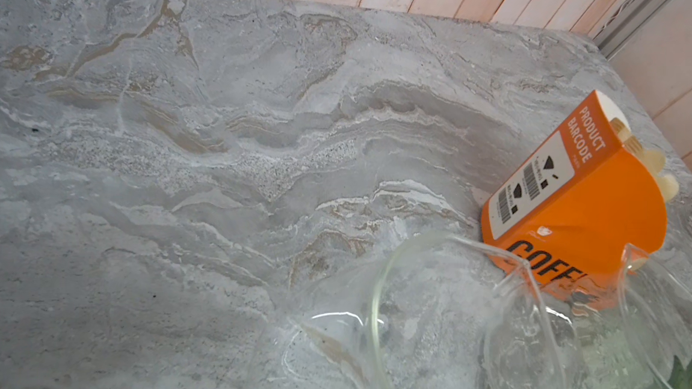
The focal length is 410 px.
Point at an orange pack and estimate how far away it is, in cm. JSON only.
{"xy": [588, 193], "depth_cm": 25.2}
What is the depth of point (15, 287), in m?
0.179
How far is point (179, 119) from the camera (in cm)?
25.4
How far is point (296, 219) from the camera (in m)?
0.256
